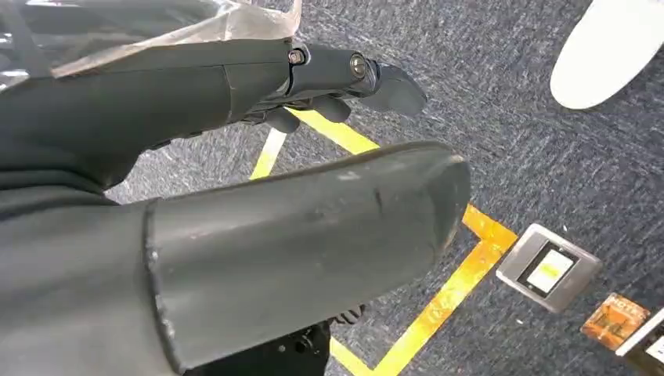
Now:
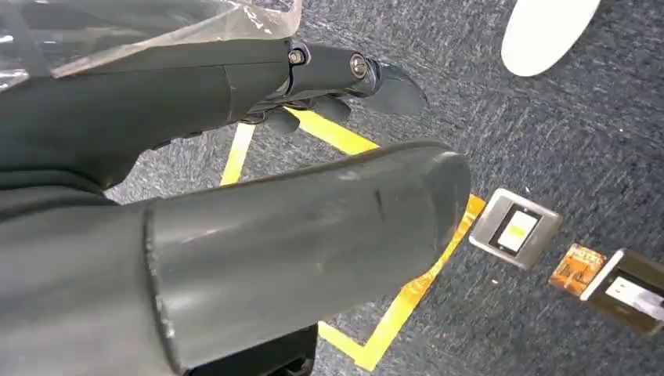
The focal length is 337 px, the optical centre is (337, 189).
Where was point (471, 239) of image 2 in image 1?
[498, 273]
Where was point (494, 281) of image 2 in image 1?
[519, 321]
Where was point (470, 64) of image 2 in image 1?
[514, 91]
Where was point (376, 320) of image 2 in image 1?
[388, 345]
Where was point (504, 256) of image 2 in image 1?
[533, 296]
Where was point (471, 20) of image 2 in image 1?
[520, 46]
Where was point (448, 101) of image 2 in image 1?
[487, 127]
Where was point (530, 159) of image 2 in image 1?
[571, 196]
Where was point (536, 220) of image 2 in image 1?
[572, 262]
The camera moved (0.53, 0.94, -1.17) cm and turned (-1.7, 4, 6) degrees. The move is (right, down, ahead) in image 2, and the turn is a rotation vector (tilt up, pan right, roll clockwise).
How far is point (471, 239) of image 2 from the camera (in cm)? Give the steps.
Match in image 1: (498, 273)
Lens distortion: small
With the camera's turn undone = (498, 273) rotated by (1.7, -4, -6) degrees = (476, 245)
Shift in y = 245 - 239 = 6 px, too small to triangulate
Depth by eye ≈ 59.6 cm
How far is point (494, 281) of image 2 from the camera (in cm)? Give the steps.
Match in image 1: (519, 321)
Lens distortion: small
With the camera's turn undone = (519, 321) rotated by (1.7, -4, -6) degrees = (500, 288)
Shift in y = 288 - 281 = 7 px, too small to triangulate
Depth by eye ≈ 59.9 cm
